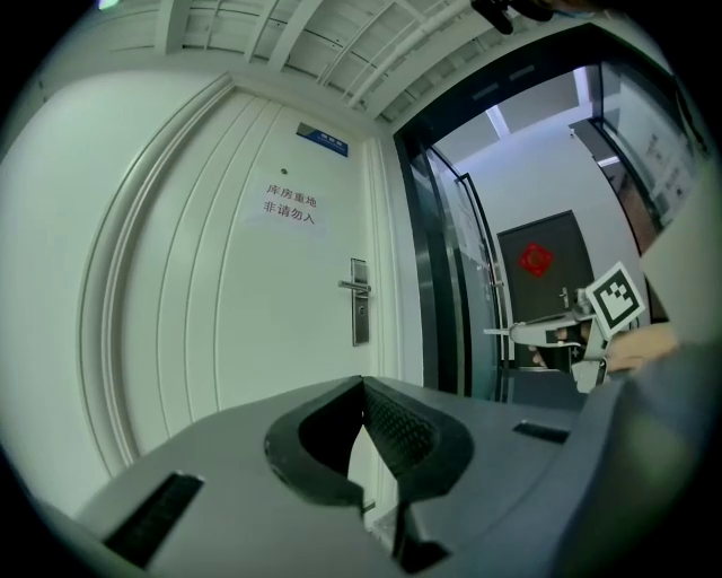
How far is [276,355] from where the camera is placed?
435mm

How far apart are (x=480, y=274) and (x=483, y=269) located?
0.17m

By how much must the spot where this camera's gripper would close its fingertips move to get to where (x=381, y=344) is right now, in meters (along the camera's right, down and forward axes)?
(0.067, 0.161, 0.535)

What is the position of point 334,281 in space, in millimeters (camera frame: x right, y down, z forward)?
(-102, -31, 611)

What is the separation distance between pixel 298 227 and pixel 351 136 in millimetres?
933

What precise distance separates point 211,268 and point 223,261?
3.9 centimetres

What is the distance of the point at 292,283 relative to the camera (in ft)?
1.68

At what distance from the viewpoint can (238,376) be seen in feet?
1.18

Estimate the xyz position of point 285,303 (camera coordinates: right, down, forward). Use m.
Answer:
(-0.231, 0.039, 0.486)

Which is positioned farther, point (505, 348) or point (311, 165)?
point (505, 348)

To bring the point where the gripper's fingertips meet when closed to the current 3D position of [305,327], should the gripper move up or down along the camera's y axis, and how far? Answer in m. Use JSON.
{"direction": "down", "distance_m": 0.064}

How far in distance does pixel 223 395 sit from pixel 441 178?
6.031 ft

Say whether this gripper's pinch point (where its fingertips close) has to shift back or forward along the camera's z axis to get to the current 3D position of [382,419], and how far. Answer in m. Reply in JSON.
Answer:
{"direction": "back", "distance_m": 0.030}

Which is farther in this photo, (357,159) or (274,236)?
(357,159)

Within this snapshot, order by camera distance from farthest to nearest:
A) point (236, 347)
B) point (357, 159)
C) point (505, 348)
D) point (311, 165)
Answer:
point (505, 348) > point (357, 159) > point (311, 165) > point (236, 347)

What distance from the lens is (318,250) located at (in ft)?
1.97

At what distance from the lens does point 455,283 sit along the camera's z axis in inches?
31.37

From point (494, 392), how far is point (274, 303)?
71.69 inches

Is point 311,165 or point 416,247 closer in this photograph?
point 311,165

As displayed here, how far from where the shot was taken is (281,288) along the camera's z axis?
487 millimetres

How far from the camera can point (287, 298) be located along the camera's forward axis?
49.1 cm

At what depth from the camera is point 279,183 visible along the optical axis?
0.55 meters

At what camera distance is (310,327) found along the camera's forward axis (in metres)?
0.52

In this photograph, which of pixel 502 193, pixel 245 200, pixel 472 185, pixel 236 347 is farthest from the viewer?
pixel 502 193

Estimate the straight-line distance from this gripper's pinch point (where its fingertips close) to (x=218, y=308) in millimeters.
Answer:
464

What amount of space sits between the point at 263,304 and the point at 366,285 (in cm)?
37.3

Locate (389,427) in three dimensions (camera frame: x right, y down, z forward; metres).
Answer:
(0.014, 0.072, 0.074)
